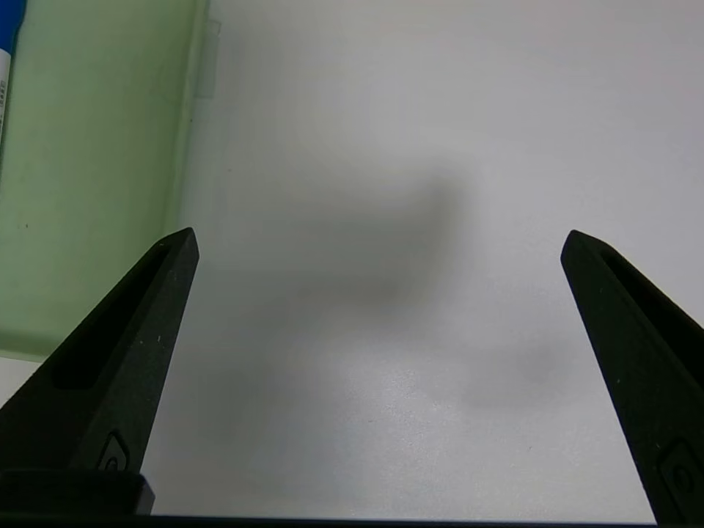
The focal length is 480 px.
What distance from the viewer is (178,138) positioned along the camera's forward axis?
189 millimetres

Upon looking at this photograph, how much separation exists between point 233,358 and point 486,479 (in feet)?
0.38

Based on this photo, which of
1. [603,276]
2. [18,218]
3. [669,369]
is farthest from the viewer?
[18,218]

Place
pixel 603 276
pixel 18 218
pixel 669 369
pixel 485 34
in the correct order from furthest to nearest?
pixel 485 34
pixel 18 218
pixel 603 276
pixel 669 369

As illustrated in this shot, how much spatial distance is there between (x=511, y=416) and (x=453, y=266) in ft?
0.22

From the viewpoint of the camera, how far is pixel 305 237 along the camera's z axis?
7.68 inches

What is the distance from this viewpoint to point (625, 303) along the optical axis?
98mm

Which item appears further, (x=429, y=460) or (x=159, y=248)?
(x=429, y=460)

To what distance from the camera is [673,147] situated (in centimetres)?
21.1

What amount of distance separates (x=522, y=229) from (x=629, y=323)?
0.11m

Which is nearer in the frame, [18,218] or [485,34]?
[18,218]

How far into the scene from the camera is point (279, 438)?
0.19m

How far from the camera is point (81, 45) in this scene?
18.7cm

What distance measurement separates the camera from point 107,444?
7.5 centimetres

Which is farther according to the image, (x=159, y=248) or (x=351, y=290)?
(x=351, y=290)

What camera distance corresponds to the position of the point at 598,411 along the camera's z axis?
0.20 m

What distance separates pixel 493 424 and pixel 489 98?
0.449 ft

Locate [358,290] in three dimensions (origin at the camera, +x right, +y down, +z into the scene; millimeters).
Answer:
(2, 11, 196)

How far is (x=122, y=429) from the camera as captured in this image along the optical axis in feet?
0.26

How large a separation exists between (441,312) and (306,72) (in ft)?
0.37

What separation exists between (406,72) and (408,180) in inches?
1.80

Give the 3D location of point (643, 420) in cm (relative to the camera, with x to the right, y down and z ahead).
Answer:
(5.6, 3.0, 9.2)

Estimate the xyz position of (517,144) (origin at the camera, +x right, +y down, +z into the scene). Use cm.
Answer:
(7.0, -5.0, 20.5)
